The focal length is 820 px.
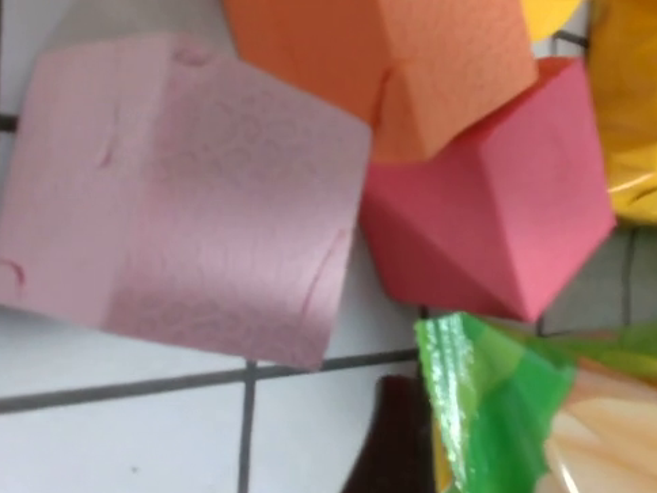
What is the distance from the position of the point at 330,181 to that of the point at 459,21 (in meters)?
0.037

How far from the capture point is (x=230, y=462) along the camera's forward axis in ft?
0.498

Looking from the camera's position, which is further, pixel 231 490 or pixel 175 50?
pixel 231 490

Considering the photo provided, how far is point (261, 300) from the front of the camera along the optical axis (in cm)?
10.4

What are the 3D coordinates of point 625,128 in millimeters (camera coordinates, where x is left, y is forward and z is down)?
(-81, 225, -32)

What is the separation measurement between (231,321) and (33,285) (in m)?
0.025

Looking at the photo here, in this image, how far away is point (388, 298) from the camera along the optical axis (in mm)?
181

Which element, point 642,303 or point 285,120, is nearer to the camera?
point 285,120

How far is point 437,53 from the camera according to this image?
0.125 metres

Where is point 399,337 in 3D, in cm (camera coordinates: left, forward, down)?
(-1.6, 18.4, 2.0)

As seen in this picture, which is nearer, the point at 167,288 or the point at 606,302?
the point at 167,288

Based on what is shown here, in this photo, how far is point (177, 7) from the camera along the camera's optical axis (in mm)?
136

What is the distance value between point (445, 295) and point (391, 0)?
0.065 meters

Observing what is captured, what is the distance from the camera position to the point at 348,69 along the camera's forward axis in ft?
0.411

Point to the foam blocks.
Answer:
(185, 200)

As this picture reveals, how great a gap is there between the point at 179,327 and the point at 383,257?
0.268ft

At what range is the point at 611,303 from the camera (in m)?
0.256

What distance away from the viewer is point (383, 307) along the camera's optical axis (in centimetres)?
18.0
